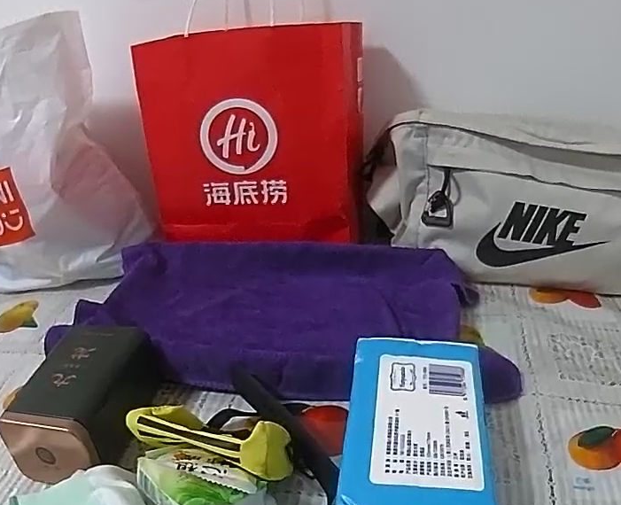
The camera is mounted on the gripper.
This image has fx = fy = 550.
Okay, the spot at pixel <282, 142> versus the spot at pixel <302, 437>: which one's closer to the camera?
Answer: The spot at pixel <302, 437>
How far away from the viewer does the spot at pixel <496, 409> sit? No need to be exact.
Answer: 40 cm
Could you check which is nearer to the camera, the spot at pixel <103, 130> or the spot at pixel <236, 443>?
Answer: The spot at pixel <236, 443>
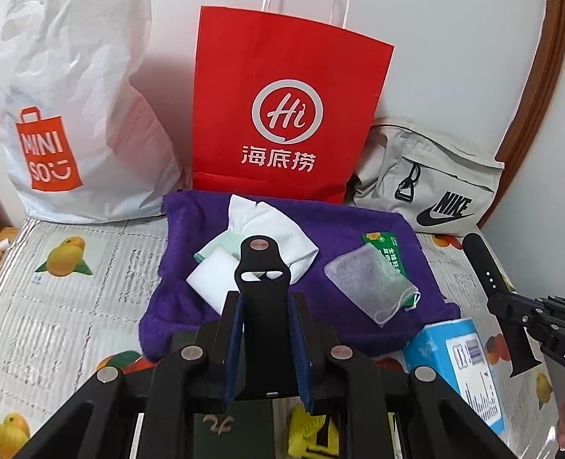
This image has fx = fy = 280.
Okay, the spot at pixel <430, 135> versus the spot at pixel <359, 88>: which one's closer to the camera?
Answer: The spot at pixel <359, 88>
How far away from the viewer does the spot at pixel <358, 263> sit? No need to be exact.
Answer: 36 cm
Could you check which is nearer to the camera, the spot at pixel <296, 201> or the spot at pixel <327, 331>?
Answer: The spot at pixel <327, 331>
